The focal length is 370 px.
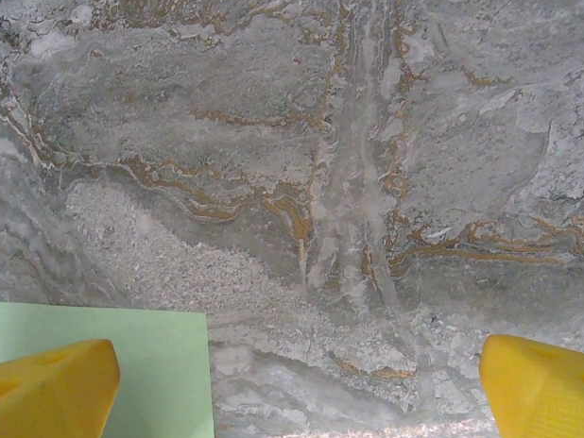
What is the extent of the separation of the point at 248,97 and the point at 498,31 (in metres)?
0.115

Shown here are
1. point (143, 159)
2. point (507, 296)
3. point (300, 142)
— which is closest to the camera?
point (507, 296)

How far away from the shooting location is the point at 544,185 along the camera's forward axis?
0.471 ft

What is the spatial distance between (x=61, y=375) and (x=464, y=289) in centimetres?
14.5

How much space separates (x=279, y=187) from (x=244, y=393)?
0.111m

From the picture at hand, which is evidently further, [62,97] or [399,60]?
[62,97]

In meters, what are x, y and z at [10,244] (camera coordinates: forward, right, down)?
(0.259, -0.198, 0.018)

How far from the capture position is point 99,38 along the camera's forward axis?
22.2 cm

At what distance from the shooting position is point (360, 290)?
0.172m

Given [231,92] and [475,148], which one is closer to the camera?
[475,148]

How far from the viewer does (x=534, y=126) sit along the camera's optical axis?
0.144 m

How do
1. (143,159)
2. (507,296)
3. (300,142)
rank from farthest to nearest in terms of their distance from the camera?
(143,159) > (300,142) > (507,296)

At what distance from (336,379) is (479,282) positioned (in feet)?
0.265

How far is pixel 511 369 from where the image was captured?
3.21 inches

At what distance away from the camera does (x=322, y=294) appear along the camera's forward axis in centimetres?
17.9

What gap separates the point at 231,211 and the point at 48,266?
145mm

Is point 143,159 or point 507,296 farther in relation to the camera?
point 143,159

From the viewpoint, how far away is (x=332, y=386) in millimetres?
179

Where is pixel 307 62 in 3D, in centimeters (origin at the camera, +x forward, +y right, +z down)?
(17.6, 0.8, -7.5)

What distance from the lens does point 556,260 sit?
0.471 ft

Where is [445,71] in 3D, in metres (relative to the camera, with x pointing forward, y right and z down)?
(0.155, 0.065, -0.063)

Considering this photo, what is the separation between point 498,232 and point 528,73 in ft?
0.212

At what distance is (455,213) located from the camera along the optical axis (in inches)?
6.14
